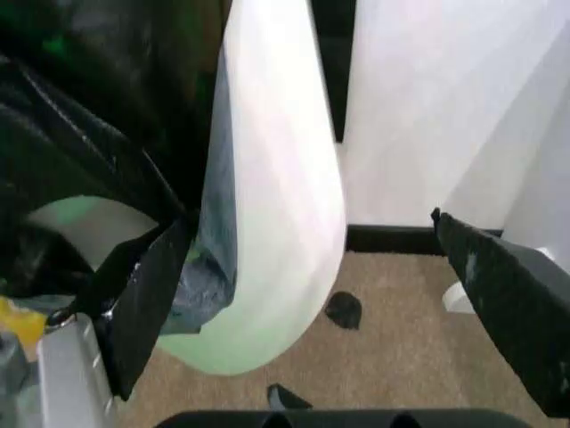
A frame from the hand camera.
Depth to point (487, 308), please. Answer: about 3.7 in
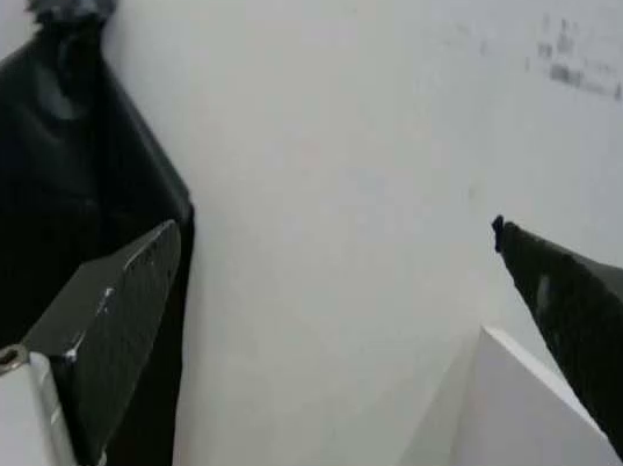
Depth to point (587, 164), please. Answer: about 17.5 in
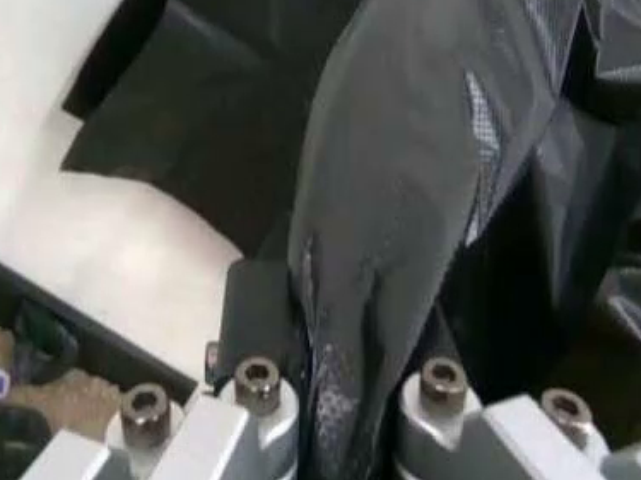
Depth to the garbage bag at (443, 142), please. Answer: about 4.2 in
